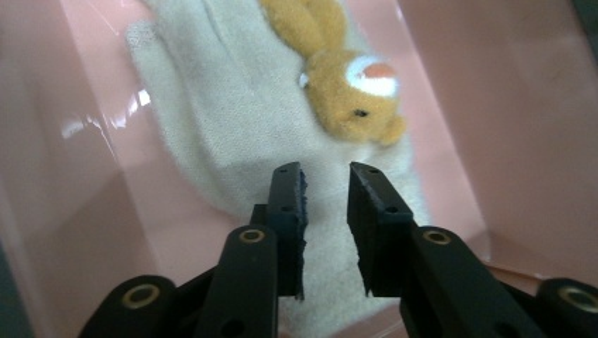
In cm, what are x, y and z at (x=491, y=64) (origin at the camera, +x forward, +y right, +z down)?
(14.3, 9.0, -4.9)

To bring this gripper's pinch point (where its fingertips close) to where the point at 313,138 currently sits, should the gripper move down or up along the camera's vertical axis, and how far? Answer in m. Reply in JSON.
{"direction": "up", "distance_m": 0.019}

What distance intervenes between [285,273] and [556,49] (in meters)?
0.132

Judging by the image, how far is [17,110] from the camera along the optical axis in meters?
0.092

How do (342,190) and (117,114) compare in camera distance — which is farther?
(117,114)

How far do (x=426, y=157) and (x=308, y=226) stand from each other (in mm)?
106

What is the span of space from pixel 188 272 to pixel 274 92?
98mm

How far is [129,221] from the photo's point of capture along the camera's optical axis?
0.474 feet

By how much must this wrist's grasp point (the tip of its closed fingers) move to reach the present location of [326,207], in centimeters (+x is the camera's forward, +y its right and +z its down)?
(-0.8, 0.0, 0.6)

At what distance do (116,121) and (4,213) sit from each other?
8.3cm

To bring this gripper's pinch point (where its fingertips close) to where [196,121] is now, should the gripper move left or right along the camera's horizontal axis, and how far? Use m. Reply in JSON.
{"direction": "left", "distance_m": 0.048}

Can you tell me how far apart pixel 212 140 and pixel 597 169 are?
148 mm

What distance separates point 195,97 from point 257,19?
4.4cm

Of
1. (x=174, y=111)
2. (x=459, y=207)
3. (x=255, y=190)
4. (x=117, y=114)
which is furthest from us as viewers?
(x=459, y=207)

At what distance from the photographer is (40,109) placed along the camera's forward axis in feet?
0.340

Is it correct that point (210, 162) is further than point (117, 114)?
No

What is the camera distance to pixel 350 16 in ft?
0.485

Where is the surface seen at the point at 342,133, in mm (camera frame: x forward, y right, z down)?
(118, 16, -14)

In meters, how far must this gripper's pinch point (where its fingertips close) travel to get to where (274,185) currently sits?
0.031

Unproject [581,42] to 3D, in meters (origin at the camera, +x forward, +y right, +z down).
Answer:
(0.110, 0.102, -0.046)

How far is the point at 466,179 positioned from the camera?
0.180 m

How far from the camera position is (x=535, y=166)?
0.139 meters

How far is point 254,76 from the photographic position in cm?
12.1

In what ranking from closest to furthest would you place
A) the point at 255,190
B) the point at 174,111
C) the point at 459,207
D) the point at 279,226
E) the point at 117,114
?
the point at 279,226
the point at 255,190
the point at 174,111
the point at 117,114
the point at 459,207

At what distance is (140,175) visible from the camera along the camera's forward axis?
0.150m

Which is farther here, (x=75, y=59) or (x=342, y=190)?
(x=75, y=59)

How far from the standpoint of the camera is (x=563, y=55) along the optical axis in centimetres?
11.6
